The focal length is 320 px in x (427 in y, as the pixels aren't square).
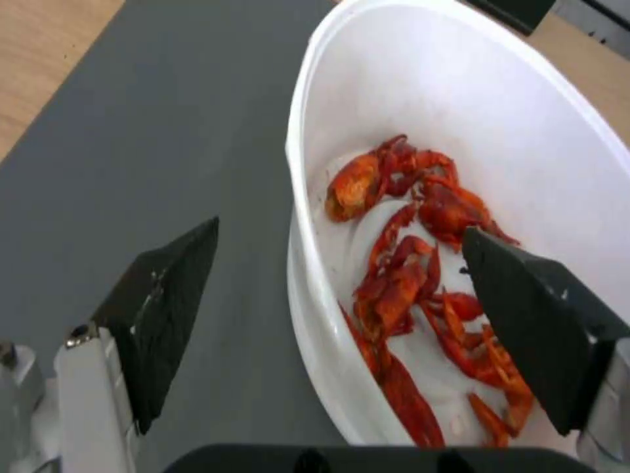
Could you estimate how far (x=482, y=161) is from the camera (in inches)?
9.69

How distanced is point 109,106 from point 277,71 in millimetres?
134

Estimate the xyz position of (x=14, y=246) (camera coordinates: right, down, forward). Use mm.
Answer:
(-158, 3, 167)

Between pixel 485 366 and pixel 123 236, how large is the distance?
0.223 metres

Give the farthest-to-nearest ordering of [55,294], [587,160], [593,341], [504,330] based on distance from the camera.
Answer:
[587,160] > [55,294] > [504,330] > [593,341]

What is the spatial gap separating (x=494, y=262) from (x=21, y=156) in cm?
24.9

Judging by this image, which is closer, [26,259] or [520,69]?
[26,259]

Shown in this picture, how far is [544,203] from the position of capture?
0.230 metres

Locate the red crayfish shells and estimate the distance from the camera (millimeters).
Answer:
(420, 288), 199 millimeters

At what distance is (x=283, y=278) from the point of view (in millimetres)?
212

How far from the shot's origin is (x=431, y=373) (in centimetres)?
19.6

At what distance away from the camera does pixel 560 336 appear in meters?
0.080

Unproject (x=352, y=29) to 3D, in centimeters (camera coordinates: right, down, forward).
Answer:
(2.2, -9.1, 18.7)

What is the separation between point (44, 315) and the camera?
0.526 ft

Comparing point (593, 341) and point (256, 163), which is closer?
point (593, 341)

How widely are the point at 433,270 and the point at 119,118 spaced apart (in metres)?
0.223

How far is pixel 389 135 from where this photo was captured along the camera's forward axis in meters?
0.243

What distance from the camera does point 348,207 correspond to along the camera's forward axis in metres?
0.214
